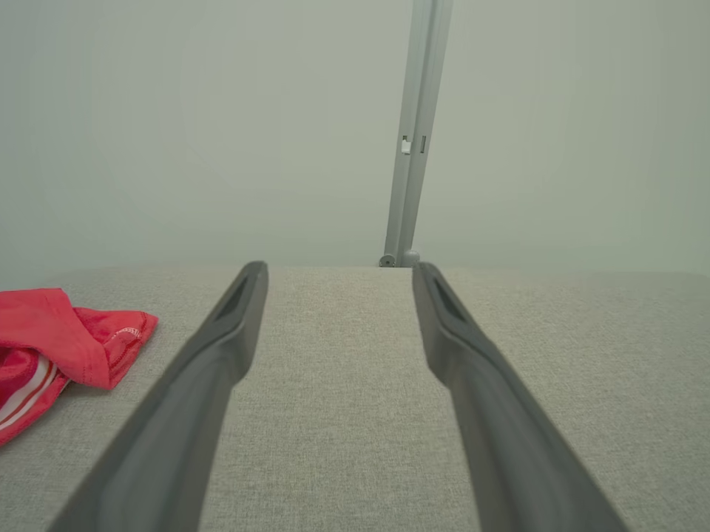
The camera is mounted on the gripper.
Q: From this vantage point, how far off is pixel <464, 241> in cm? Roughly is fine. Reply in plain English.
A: The distance between the lens and pixel <464, 241> is 86 cm.
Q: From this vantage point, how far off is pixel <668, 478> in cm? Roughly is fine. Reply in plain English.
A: The distance between the lens and pixel <668, 478> is 26 cm.
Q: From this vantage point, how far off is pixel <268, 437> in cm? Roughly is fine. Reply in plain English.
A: The distance between the lens and pixel <268, 437> is 25 cm.
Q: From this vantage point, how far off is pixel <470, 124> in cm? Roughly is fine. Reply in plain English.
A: The distance between the lens and pixel <470, 124> is 73 cm.
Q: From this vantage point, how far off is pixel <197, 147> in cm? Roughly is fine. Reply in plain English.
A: The distance between the lens and pixel <197, 147> is 67 cm.
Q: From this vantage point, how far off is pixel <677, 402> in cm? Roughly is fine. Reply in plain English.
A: The distance between the lens and pixel <677, 402> is 32 cm.
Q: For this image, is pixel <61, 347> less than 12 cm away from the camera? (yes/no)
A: No.
